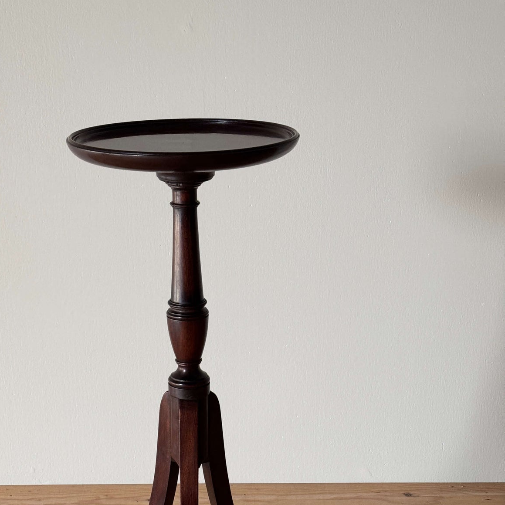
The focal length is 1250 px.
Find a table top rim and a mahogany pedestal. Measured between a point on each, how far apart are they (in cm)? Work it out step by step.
Table top rim: pixel (135, 125), depth: about 136.4 cm
Mahogany pedestal: pixel (189, 386), depth: about 132.9 cm
Offset in the image plane: about 29.1 cm
Depth offset = 136.4 - 132.9 = 3.5 cm
Straight-line distance = sqrt(offset in the image plane^2 + depth offset^2) = sqrt(29.1^2 + 3.5^2) = 29.3 cm
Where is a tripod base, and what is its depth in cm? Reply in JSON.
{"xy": [186, 459], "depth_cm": 136.0}
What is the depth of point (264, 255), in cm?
172.4
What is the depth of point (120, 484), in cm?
189.9
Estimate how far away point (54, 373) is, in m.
1.807
